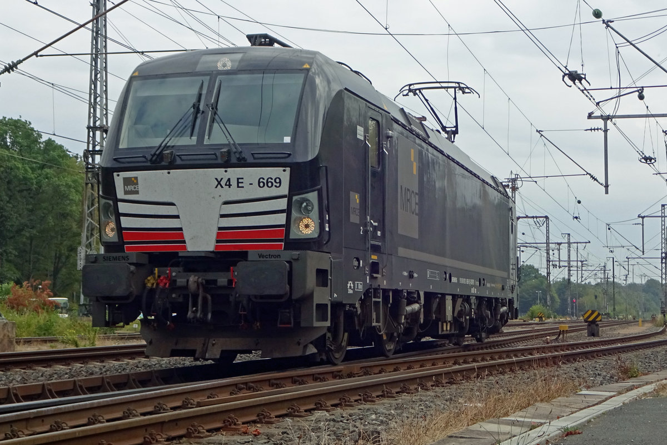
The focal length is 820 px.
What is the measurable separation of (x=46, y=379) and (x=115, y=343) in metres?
8.86

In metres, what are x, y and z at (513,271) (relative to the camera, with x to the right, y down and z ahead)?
(4.94, 1.34, 22.45)

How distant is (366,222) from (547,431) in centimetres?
472

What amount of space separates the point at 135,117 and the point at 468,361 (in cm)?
702

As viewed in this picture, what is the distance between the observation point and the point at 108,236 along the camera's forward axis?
1009 cm

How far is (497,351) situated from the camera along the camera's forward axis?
1508 centimetres

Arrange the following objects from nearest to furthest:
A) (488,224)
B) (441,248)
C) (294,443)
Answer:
1. (294,443)
2. (441,248)
3. (488,224)

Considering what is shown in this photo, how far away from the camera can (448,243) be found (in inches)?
602

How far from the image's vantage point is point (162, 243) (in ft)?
32.1

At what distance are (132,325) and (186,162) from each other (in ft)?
52.7

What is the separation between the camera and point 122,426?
5.93 m

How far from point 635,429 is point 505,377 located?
475 cm

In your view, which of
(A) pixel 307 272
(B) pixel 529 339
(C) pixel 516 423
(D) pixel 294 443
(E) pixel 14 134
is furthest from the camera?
(E) pixel 14 134

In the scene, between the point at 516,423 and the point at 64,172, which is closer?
the point at 516,423

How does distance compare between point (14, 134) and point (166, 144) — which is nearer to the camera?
point (166, 144)

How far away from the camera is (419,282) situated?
527 inches

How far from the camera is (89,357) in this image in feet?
42.1

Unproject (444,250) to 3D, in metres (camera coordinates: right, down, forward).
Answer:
(2.03, 0.51, 14.95)

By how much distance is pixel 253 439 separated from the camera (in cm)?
661

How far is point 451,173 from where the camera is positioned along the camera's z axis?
1582cm

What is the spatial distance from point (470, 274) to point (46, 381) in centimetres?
986

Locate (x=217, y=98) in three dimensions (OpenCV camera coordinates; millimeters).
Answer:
(-1415, -1510, 9984)

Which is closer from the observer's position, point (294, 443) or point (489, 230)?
point (294, 443)
